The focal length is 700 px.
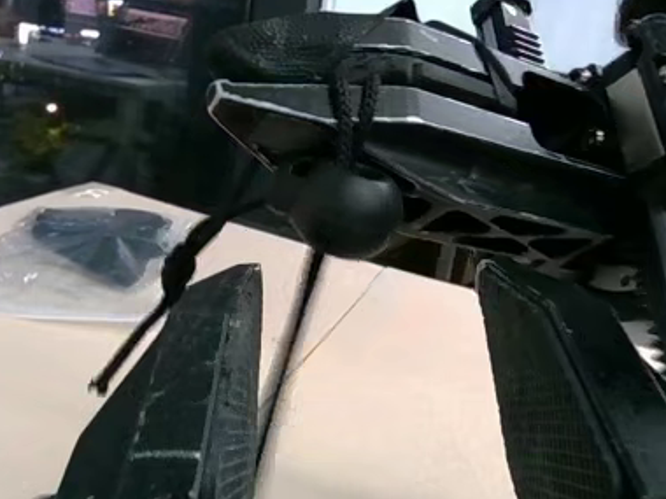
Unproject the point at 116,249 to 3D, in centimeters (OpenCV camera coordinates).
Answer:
(-18.2, 0.0, 58.0)

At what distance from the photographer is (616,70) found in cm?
13.1

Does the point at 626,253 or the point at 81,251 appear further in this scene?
the point at 81,251

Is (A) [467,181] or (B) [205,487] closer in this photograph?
(B) [205,487]

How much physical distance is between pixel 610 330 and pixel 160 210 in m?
0.711

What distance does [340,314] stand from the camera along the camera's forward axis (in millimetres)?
607

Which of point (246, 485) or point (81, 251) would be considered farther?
point (81, 251)

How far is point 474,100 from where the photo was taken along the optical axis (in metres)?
0.116

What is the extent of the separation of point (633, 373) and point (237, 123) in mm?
59

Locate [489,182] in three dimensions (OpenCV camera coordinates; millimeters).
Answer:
(25, -11, 110)

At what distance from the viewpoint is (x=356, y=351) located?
1.798 feet

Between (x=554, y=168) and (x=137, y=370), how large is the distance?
0.076 metres

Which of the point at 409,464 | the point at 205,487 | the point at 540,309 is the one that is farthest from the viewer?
the point at 409,464

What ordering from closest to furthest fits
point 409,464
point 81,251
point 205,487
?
point 205,487 < point 409,464 < point 81,251

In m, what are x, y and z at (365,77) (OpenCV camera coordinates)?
(0.005, -0.025, 0.102)

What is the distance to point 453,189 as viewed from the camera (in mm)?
104

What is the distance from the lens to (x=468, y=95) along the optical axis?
11.5 centimetres

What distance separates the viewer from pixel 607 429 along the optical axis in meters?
0.065

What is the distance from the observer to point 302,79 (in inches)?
3.92

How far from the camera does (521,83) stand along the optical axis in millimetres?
124

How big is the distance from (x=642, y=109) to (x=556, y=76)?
0.64 inches

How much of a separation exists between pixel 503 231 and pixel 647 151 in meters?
0.030

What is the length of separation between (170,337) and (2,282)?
1.683ft
